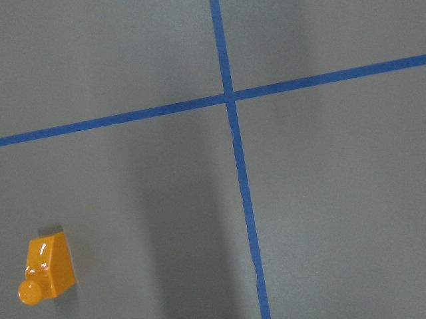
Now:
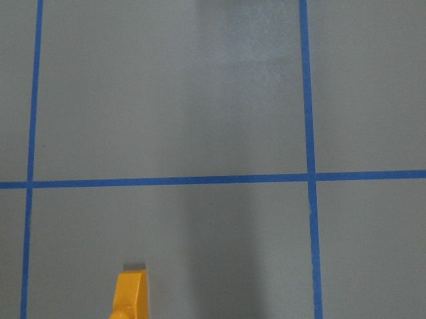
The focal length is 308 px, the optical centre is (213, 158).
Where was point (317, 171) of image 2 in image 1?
[234, 89]
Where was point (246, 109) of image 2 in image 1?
[144, 28]
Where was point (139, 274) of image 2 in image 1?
[51, 238]
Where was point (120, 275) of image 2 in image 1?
[30, 242]
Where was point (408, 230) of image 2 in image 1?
[343, 141]
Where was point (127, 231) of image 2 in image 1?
[35, 193]
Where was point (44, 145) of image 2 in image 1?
out of view
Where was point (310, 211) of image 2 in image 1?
[233, 137]
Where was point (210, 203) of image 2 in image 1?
[120, 146]
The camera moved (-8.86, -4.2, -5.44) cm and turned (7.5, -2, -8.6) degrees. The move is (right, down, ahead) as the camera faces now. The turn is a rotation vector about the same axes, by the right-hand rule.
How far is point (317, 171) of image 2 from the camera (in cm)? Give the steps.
In image 1: (234, 89)
Lens distortion: small
Without the rotation = (234, 89) rotated by (-7.5, 2, 8.6) degrees = (251, 135)
Shift in x = 251 - 317 = -66 px
Pixels from centre = 251 - 213 = 38 px
Depth = (focal length * move right - pixels from centre * move ahead) / shift = (308 * (-8.86) - 38 * (-5.44)) / (-66) = (-2728.88 - (-206.72)) / (-66) = -2522.16 / (-66) = 38.2 cm
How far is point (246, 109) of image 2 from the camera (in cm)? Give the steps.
In image 1: (144, 28)
Lens distortion: small
Without the rotation = (144, 28) rotated by (-7.5, 2, 8.6) degrees = (174, 66)
Shift in x = 174 - 246 = -72 px
Pixels from centre = 174 - 213 = -39 px
Depth = (focal length * move right - pixels from centre * move ahead) / shift = (308 * (-8.86) - (-39) * (-5.44)) / (-72) = (-2728.88 - 212.16) / (-72) = -2941.04 / (-72) = 40.8 cm
